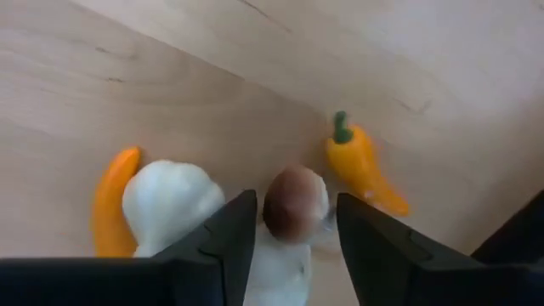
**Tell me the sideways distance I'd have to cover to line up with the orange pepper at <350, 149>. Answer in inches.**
Right by 0.6 inches.

